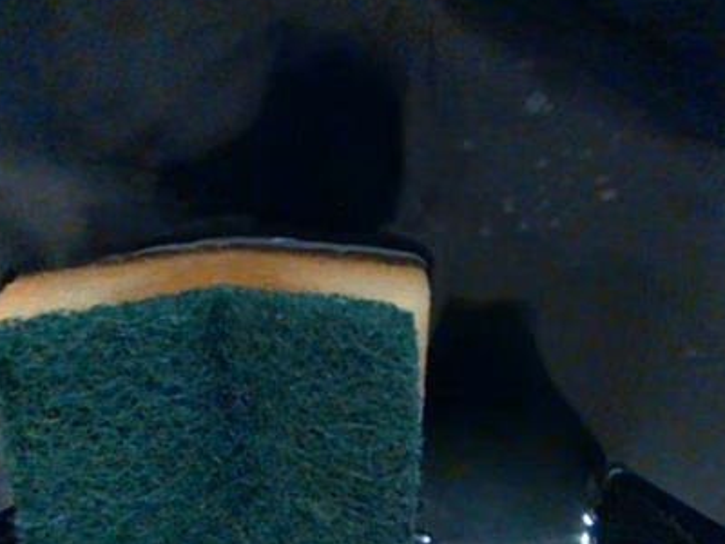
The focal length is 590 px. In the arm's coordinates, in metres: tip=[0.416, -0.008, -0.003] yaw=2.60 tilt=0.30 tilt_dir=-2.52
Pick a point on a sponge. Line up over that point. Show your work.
Sponge: pixel (205, 445)
Going straight down, the gripper lands at: (350, 514)
Offset right in the picture ≈ -0.020 m
Offset up in the picture ≈ 0.020 m
Picture right, in the arm's axes = (cos(yaw), sin(yaw)) = (cos(2.60), sin(2.60)) = (-0.857, 0.516)
Picture up, in the arm's axes = (-sin(yaw), cos(yaw)) = (-0.516, -0.857)
Move = offset right × picture right + offset up × picture up = -0.020 × (-0.857, 0.516) + 0.020 × (-0.516, -0.857) = (0.007, -0.027) m
Goal = tip + move = (0.416, -0.008) + (0.007, -0.027) = (0.423, -0.035) m
Length of the move = √(0.007² + (-0.027)²) = 0.028 m
Already lined up (within 0.02 m)? 0.028 ≥ 0.02, so no
